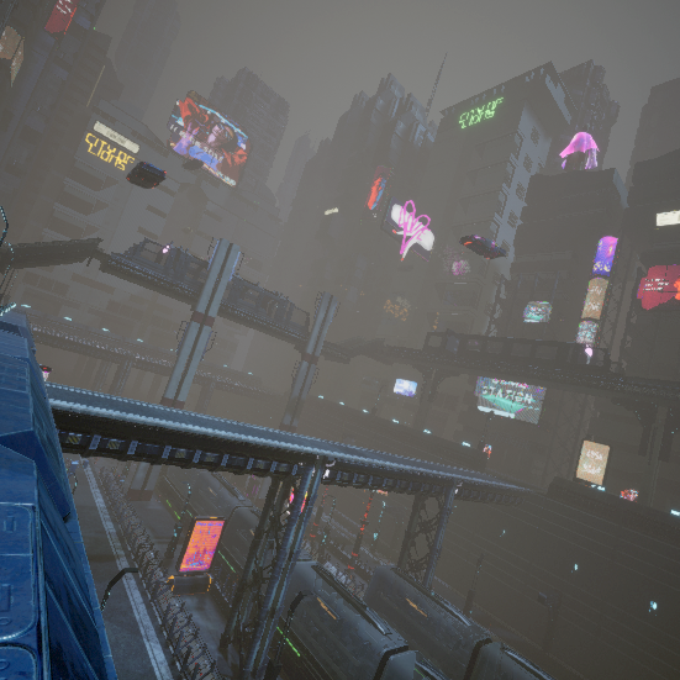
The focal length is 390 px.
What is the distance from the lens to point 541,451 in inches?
1975

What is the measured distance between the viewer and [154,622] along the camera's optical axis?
22.4 m

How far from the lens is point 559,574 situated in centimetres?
3369

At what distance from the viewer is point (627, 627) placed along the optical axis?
96.0ft

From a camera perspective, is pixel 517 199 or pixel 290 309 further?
pixel 517 199

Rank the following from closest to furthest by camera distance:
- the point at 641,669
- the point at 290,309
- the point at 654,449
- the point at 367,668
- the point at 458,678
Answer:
the point at 367,668 → the point at 458,678 → the point at 641,669 → the point at 654,449 → the point at 290,309

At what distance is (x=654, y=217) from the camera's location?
154ft

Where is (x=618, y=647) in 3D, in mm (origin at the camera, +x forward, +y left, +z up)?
(29216, -21332, -23512)

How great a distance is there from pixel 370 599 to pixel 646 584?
21.4m

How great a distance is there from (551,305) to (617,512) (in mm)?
27230

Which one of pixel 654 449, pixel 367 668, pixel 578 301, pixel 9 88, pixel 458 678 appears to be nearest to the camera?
pixel 367 668

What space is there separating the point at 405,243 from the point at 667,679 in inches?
2561

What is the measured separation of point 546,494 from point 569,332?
86.9 feet

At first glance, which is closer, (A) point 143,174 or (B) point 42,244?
(A) point 143,174

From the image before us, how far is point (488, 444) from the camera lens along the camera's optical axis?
53150 mm

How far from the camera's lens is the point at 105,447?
15347 millimetres

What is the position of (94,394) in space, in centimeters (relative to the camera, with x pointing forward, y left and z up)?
(1803, 1107, -246)

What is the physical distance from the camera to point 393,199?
71714 millimetres

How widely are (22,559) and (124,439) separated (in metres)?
16.0

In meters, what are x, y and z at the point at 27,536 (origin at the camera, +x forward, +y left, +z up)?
(2.02, 1.58, -1.00)

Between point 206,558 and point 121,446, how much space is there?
747 inches

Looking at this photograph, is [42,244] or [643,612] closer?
[643,612]

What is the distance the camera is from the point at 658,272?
4330 cm
